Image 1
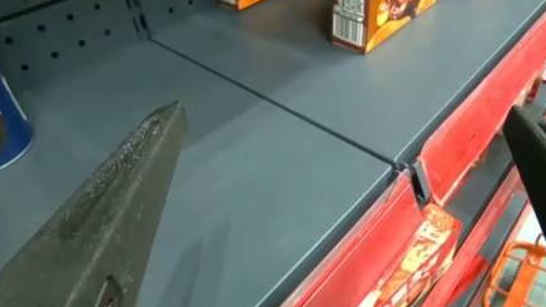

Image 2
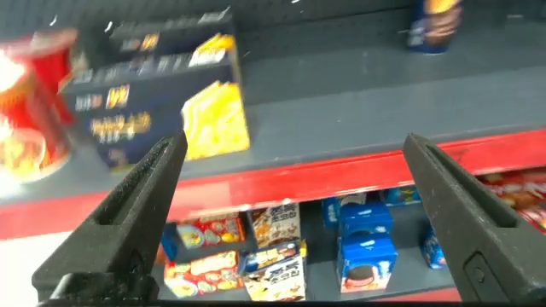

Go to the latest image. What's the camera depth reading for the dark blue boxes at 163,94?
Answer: roughly 26.0 cm
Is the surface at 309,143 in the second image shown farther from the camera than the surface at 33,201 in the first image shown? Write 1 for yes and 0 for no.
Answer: 1
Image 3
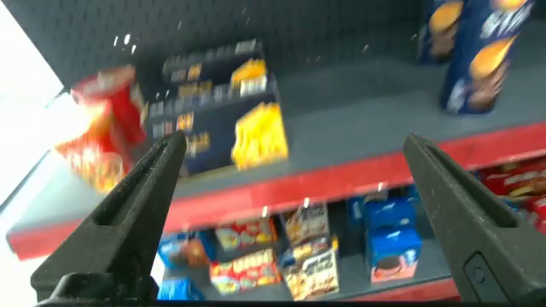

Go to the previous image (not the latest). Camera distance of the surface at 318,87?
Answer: roughly 40.4 cm
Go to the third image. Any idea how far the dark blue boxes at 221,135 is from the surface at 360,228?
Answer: roughly 52.0 cm
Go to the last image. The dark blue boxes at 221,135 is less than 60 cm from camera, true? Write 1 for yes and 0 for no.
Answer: 1
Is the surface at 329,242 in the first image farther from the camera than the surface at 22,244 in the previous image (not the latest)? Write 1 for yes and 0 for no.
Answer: 0
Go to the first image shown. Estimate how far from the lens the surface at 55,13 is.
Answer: roughly 32.4 cm
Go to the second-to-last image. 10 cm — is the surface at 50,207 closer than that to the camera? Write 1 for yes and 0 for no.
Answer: 0
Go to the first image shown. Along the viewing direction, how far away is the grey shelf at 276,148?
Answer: roughly 25.7 cm
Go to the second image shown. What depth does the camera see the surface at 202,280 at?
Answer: roughly 57.0 cm
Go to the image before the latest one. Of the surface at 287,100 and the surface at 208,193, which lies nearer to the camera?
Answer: the surface at 208,193
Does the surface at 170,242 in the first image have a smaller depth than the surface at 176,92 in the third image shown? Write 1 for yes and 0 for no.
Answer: 1
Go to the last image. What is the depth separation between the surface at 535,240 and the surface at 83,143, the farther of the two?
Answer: roughly 26.6 cm
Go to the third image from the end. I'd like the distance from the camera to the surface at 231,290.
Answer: roughly 19.0 cm
